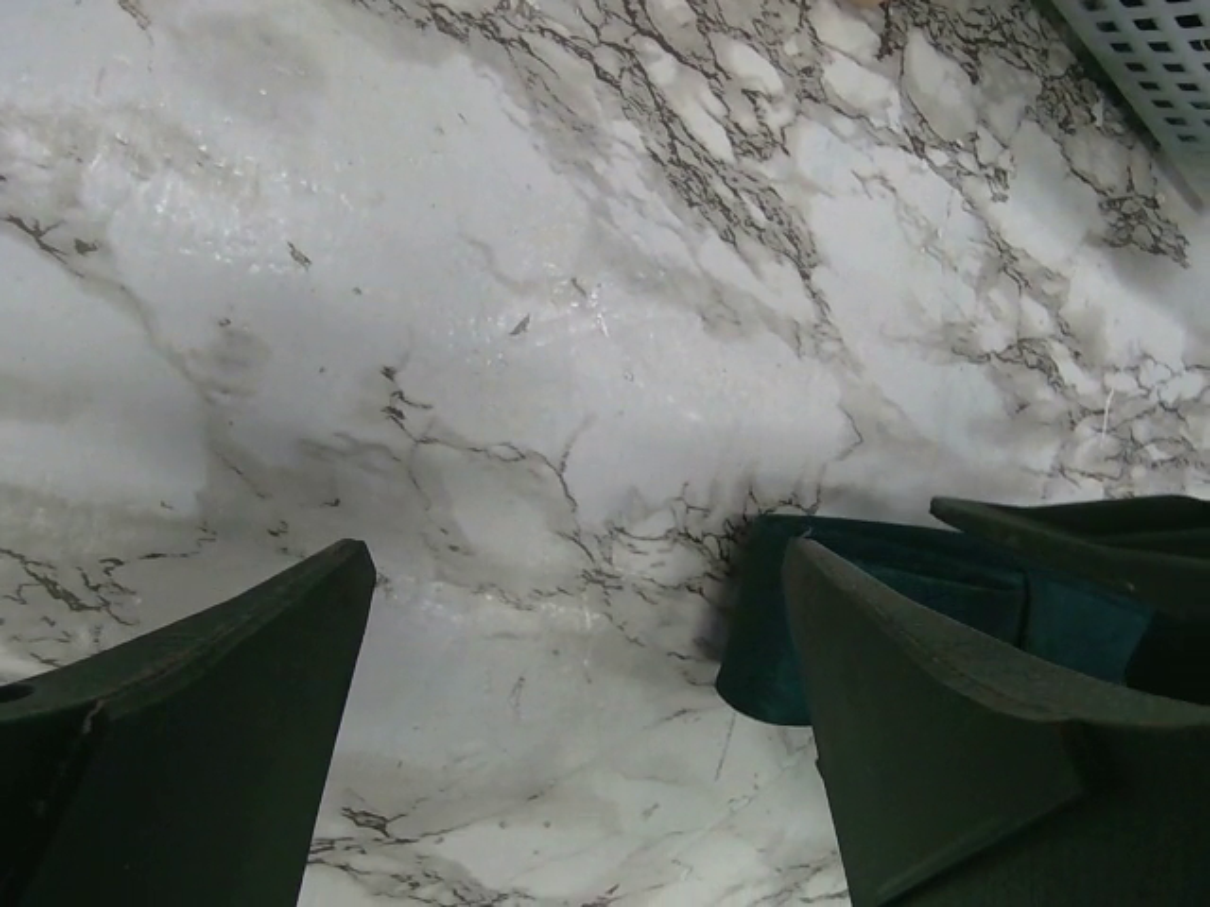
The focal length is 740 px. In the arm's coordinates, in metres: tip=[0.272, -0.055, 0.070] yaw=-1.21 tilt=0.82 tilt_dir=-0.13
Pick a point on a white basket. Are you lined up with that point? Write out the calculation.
White basket: at (1148, 42)
Going straight down, the gripper lands at: (489, 499)
Gap right in the image: about 0.207 m
Gap up in the image: about 0.135 m
Image right, in the arm's axes = (cos(yaw), sin(yaw)) = (cos(-1.21), sin(-1.21)) = (0.353, -0.936)
Image up, in the arm's axes = (-sin(yaw), cos(yaw)) = (0.936, 0.353)
Move = gap right * image right + gap up * image up = 0.207 * (0.353, -0.936) + 0.135 * (0.936, 0.353) = (0.199, -0.146) m
Target = tip + move = (0.272, -0.055) + (0.199, -0.146) = (0.471, -0.201) m
Distance to move = sqrt(0.199^2 + (-0.146)^2) = 0.247 m
Lined up (within 0.02 m)? 0.247 >= 0.02, so no
